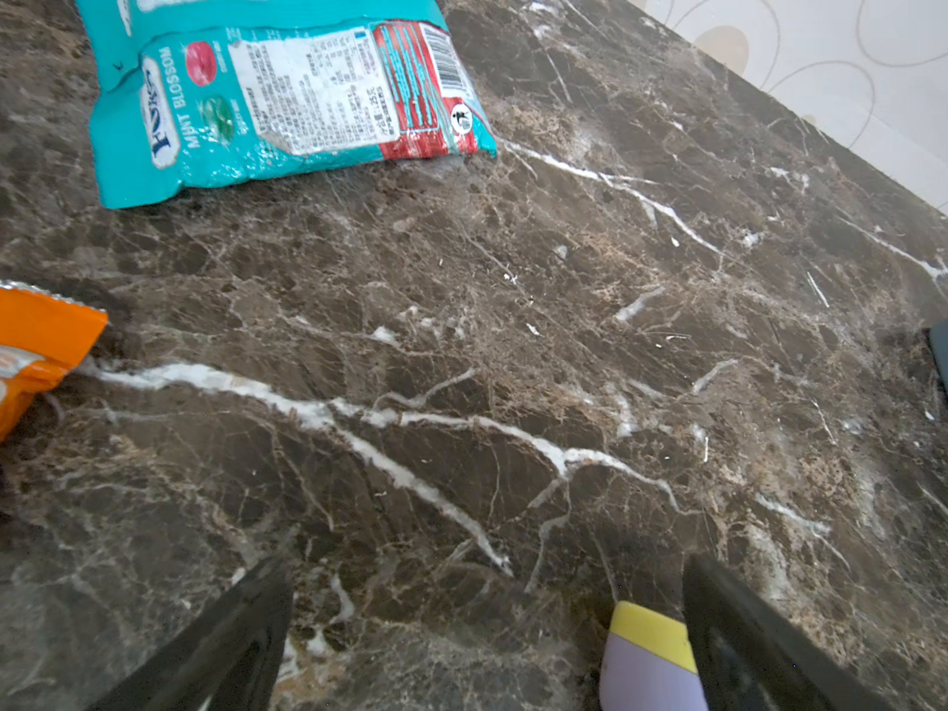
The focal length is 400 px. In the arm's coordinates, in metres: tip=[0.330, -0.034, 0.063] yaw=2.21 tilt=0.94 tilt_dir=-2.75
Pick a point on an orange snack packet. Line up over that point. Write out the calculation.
Orange snack packet: pixel (15, 317)
Where the gripper would land: (437, 569)
Gap right in the picture ≈ -0.133 m
Gap up in the picture ≈ 0.065 m
Picture right, in the arm's axes = (cos(yaw), sin(yaw)) = (cos(2.21), sin(2.21)) = (-0.597, 0.803)
Picture up, in the arm's axes = (-sin(yaw), cos(yaw)) = (-0.803, -0.597)
Move = gap right · picture right + gap up · picture up = -0.133 · (-0.597, 0.803) + 0.065 · (-0.803, -0.597) = (0.027, -0.146) m
Goal = tip + move = (0.330, -0.034) + (0.027, -0.146) = (0.357, -0.180) m
Distance to move = √(0.027² + (-0.146)²) = 0.148 m
Lined up to begin with (within 0.02 m)? 0.148 ≥ 0.02, so no
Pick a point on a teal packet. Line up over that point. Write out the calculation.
Teal packet: pixel (260, 95)
Where the gripper would land: (437, 569)
Gap right in the picture ≈ -0.087 m
Gap up in the picture ≈ 0.164 m
Picture right, in the arm's axes = (cos(yaw), sin(yaw)) = (cos(2.21), sin(2.21)) = (-0.597, 0.803)
Picture up, in the arm's axes = (-sin(yaw), cos(yaw)) = (-0.803, -0.597)
Move = gap right · picture right + gap up · picture up = -0.087 · (-0.597, 0.803) + 0.164 · (-0.803, -0.597) = (-0.080, -0.168) m
Goal = tip + move = (0.330, -0.034) + (-0.080, -0.168) = (0.250, -0.202) m
Distance to move = √((-0.080)² + (-0.168)²) = 0.186 m
Lined up to begin with (within 0.02 m)? 0.186 ≥ 0.02, so no
